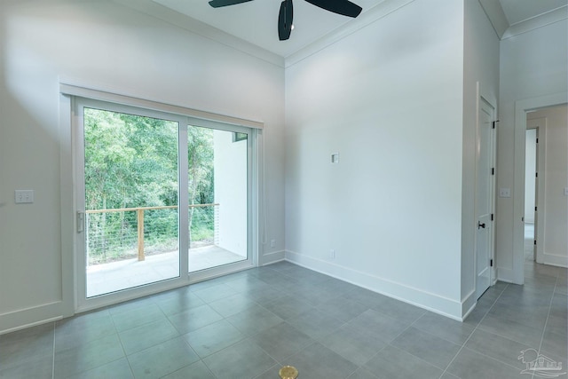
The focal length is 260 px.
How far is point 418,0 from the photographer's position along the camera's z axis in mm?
2727

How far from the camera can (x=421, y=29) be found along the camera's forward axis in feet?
8.93

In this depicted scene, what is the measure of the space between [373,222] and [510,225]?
6.40 feet

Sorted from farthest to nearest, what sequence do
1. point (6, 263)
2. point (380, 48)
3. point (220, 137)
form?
point (220, 137) → point (380, 48) → point (6, 263)

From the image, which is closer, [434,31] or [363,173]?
[434,31]

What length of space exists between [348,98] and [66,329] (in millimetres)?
3961

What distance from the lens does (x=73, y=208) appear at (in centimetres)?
260

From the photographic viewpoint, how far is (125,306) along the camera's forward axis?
2.80 m

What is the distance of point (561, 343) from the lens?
6.93 ft

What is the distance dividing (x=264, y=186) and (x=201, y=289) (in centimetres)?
176

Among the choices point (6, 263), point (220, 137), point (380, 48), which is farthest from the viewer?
point (220, 137)

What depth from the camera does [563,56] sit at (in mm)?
3002

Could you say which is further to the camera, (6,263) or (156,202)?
(156,202)

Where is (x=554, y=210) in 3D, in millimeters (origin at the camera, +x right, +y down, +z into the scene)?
(4352, 343, 4129)

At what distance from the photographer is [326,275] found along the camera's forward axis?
146 inches

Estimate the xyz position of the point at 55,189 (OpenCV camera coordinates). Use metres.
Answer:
(-2.24, 0.00, 2.51)

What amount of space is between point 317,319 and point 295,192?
2144 mm

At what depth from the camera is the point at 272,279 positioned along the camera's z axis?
11.8 feet

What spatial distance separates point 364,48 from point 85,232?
12.8 feet

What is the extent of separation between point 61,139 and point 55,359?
6.32 feet

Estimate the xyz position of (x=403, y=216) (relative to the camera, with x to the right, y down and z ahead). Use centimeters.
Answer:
(136, 30, 291)

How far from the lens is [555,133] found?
4.13 metres

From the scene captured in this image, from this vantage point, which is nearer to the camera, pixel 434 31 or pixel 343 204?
pixel 434 31
